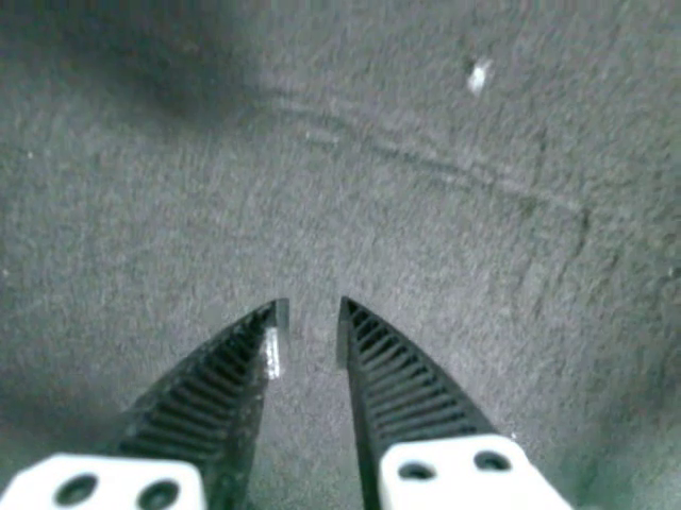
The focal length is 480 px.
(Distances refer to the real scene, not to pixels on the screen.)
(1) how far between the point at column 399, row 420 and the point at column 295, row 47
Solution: 0.146 m
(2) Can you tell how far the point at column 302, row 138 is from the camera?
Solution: 0.195 m
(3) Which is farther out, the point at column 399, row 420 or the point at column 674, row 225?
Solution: The point at column 674, row 225
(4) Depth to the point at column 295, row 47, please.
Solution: 0.183 m
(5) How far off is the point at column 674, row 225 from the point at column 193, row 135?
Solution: 0.192 m
